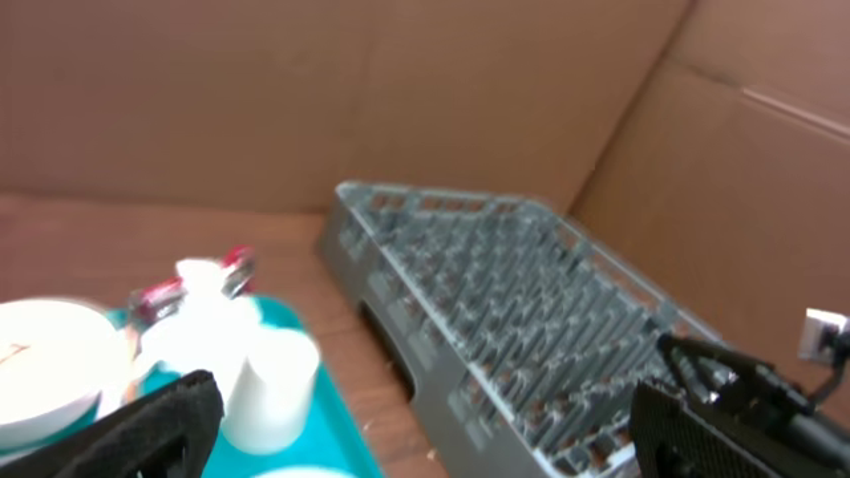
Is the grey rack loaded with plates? No, it's empty.
Which direction, left or right, aligns the end effector with the cup at <271, 385>? left
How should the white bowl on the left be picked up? Grip it gently by the rim and keep it level, since there seems to be something inside.
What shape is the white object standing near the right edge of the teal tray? It is roughly a cylinder.
